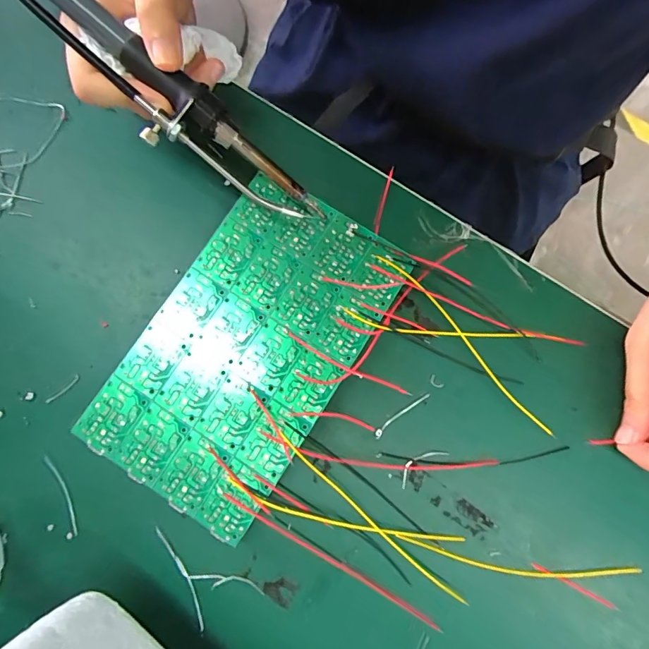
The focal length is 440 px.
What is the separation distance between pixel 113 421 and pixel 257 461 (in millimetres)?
77

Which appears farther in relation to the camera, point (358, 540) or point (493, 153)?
point (493, 153)

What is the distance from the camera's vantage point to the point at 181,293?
238 millimetres

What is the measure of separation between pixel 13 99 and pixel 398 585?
1.159 ft

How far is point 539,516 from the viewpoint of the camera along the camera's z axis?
0.230 m

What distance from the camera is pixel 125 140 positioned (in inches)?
10.56

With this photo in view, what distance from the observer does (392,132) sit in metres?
0.391

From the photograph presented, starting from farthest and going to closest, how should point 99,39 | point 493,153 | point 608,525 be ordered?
point 493,153 > point 608,525 > point 99,39

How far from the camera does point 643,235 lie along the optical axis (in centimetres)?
108.2

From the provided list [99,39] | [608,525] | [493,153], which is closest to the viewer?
[99,39]

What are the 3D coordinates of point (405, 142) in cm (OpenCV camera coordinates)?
(7.2, -16.2, 39.4)

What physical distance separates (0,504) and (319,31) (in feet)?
1.432

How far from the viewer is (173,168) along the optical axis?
10.39 inches

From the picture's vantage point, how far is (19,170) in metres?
0.265

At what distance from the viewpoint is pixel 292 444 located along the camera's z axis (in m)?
0.224

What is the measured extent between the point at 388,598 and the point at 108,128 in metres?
0.311

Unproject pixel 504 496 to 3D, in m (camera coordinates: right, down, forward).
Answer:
(0.094, 0.091, 0.231)

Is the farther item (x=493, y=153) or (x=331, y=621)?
(x=493, y=153)

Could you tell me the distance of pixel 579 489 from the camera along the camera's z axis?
0.234 metres

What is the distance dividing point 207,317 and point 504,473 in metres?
0.179

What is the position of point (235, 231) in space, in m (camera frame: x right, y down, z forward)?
(-0.049, -0.052, 0.244)
